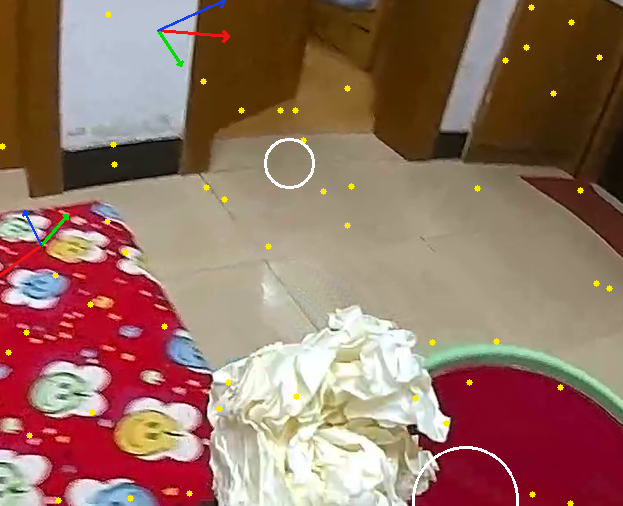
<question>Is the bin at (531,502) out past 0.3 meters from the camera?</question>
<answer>Yes</answer>
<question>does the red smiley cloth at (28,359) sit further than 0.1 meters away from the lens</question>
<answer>Yes</answer>
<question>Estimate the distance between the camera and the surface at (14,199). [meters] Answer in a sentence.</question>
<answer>It's roughly 1.390 meters from the lens.</answer>
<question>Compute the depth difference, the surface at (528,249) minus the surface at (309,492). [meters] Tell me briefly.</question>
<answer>About 1.614 meters.</answer>
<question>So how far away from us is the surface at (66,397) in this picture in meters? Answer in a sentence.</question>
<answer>The surface at (66,397) sits about 0.237 meters away.</answer>
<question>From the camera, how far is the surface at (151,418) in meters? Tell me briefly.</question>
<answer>0.236 meters or so.</answer>
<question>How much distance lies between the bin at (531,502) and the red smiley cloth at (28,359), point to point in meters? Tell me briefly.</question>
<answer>About 0.375 meters, straight-line.</answer>
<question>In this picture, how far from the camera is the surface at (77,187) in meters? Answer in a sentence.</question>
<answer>It's 1.475 meters away.</answer>
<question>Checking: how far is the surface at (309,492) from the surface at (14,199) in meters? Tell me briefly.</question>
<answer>About 1.552 meters, straight-line.</answer>
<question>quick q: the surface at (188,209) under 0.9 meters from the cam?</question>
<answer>No</answer>
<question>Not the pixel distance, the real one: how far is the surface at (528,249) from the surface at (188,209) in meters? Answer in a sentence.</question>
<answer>They're about 1.056 meters apart.</answer>
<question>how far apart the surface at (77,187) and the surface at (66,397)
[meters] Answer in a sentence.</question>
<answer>It's about 1.378 meters.</answer>
